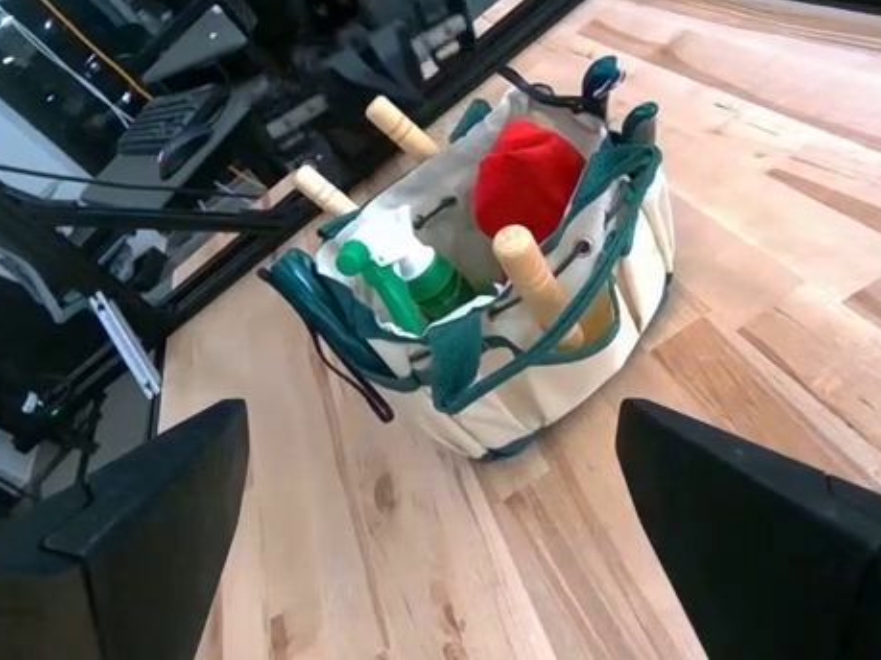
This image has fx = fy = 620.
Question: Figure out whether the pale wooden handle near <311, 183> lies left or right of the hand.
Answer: left

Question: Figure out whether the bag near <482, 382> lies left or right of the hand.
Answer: right

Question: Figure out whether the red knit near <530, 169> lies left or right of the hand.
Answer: right

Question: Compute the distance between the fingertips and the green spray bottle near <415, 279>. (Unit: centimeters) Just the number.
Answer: 25.3

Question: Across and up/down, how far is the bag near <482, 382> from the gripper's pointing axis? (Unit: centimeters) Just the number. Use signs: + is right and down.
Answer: 3.2, 7.2

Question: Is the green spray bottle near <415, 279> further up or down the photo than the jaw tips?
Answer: up

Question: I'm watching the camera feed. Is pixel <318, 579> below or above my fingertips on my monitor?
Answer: below

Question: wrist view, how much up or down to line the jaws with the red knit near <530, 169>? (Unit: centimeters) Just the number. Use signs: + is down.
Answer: -1.6

